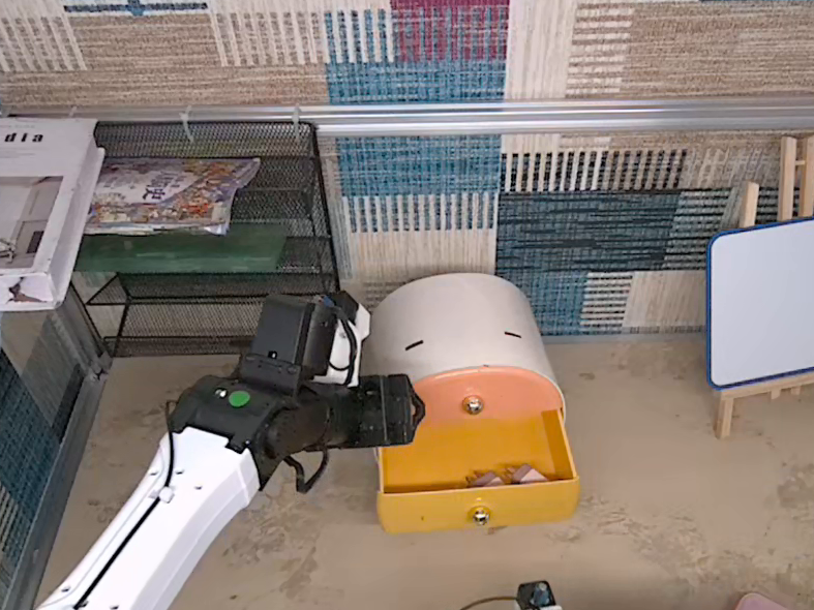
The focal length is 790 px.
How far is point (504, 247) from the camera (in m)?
1.142
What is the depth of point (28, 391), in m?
1.088
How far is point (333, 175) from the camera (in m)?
1.040
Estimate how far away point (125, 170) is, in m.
0.932
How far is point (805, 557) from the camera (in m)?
0.999
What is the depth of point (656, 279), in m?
1.195
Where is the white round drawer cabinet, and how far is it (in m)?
(458, 322), 0.951 m
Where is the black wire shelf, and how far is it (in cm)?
(201, 235), 83.3 cm
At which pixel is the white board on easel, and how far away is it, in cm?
(802, 298), 101.7 cm
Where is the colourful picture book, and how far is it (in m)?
(174, 195), 0.856 m
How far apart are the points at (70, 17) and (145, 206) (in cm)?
23.8
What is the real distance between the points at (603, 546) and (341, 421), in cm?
46.1
